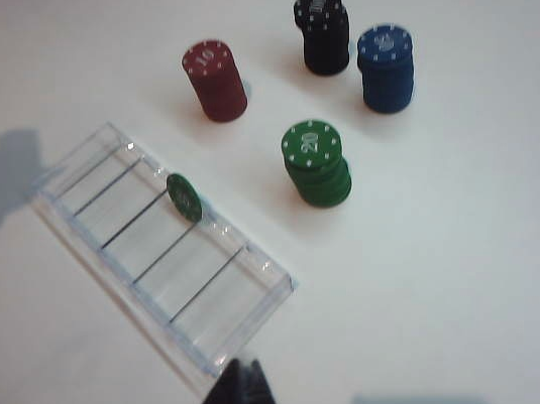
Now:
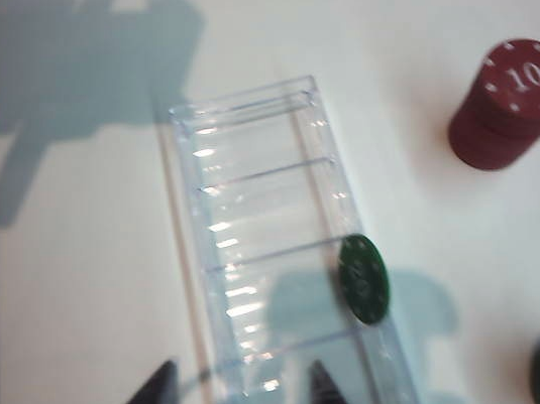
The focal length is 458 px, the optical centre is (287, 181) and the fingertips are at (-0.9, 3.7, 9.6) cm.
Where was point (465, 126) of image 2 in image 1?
[203, 100]
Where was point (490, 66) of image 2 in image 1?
[186, 63]
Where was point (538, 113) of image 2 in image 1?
[217, 68]
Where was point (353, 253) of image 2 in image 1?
[172, 189]
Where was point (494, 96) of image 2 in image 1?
[194, 73]
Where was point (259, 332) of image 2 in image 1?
[141, 262]
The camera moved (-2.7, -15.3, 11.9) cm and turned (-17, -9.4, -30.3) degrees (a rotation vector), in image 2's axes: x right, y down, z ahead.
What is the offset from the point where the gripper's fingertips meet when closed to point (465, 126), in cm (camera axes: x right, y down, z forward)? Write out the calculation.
Same point in image 1: (203, 100)
Lens distortion: small
With the camera's turn undone = (203, 100) rotated by (17, 9.4, 30.3) degrees = (366, -61)
Disparity in y = -61 - 126 = -187 px
Pixels from centre = -61 - 181 = -242 px
Depth = (focal length * move down - pixels from centre * move ahead) / disparity = (458 * (-15.3) - (-242) * 11.9) / (-187) = (-7007.4 - (-2879.8)) / (-187) = -4127.6 / (-187) = 22.1 cm
Right of the camera = (x - centre x) * depth / focal length = (465 - 287) * 22.1 / 458 = 8.6 cm
Down from the camera = (y - centre y) * depth / focal length = (126 - 181) * 22.1 / 458 = -2.7 cm
From the fingertips = (right, down, depth) - fingertips = (8.6, -2.7, 22.1) - (-0.9, 3.7, 9.6) = (9.5, -6.4, 12.5) cm
Between the fingers? no
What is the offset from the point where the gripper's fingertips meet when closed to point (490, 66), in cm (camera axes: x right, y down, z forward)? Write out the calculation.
Same point in image 1: (186, 63)
Lens distortion: small
With the camera's turn undone = (186, 63) rotated by (17, 9.4, 30.3) degrees = (372, -112)
Disparity in y = -112 - 66 = -178 px
Pixels from centre = -112 - 181 = -293 px
Depth = (focal length * move down - pixels from centre * move ahead) / disparity = (458 * (-15.3) - (-293) * 11.9) / (-178) = (-7007.4 - (-3486.7)) / (-178) = -3520.7 / (-178) = 19.8 cm
Right of the camera = (x - centre x) * depth / focal length = (490 - 287) * 19.8 / 458 = 8.8 cm
Down from the camera = (y - centre y) * depth / focal length = (66 - 181) * 19.8 / 458 = -5.0 cm
From the fingertips = (right, down, depth) - fingertips = (8.8, -5.0, 19.8) - (-0.9, 3.7, 9.6) = (9.7, -8.7, 10.2) cm
Between the fingers? no
